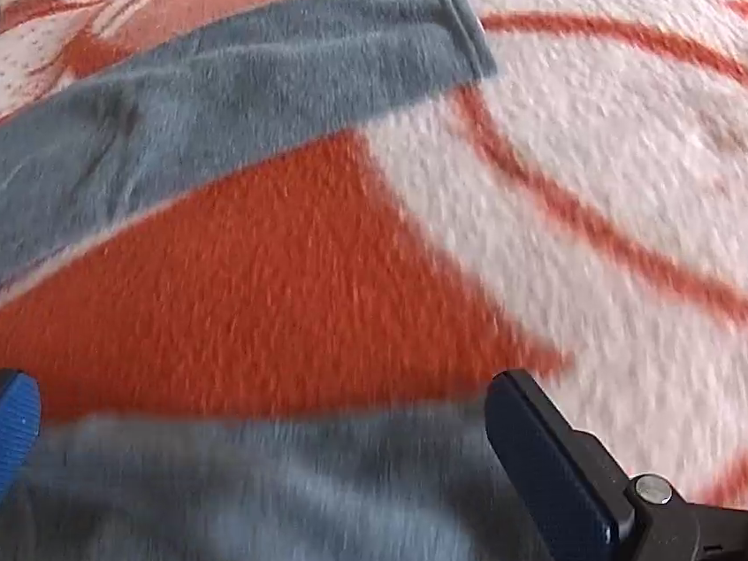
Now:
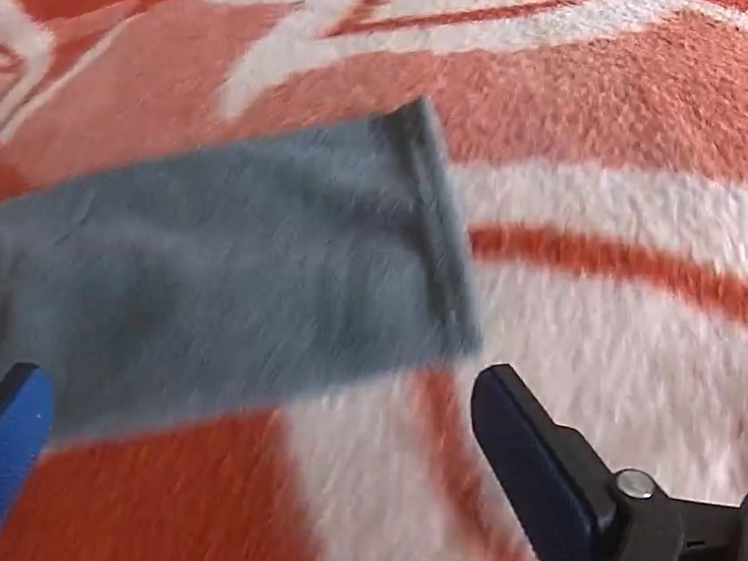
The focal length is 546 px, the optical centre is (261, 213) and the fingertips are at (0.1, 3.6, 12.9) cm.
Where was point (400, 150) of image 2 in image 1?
out of view
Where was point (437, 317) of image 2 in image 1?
[463, 54]
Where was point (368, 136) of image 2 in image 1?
out of view
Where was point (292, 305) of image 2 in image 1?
[361, 62]
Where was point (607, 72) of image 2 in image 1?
out of view
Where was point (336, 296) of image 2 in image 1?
[391, 54]
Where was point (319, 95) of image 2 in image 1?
out of view
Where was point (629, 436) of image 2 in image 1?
[615, 120]
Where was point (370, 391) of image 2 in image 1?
[423, 108]
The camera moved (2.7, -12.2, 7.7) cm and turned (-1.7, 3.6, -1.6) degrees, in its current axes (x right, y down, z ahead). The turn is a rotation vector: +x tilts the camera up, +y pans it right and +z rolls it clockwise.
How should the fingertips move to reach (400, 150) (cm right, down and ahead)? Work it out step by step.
In image 1: out of view, so can't triangulate
Estimated depth ≈ 22.6 cm
Right of the camera ≈ 5.9 cm
Down from the camera ≈ -2.7 cm
From the fingertips = (right, down, depth) - fingertips = (5.9, -2.7, 22.6) - (0.1, 3.6, 12.9) = (5.8, -6.3, 9.7) cm
Between the fingers? no
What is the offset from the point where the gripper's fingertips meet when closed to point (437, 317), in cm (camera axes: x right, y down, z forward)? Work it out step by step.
In image 1: (463, 54)
Lens distortion: too large to triangulate
Estimated depth ≈ 18.4 cm
Right of the camera ≈ 6.2 cm
Down from the camera ≈ 3.7 cm
From the fingertips = (right, down, depth) - fingertips = (6.2, 3.7, 18.4) - (0.1, 3.6, 12.9) = (6.1, 0.1, 5.5) cm
Between the fingers? no
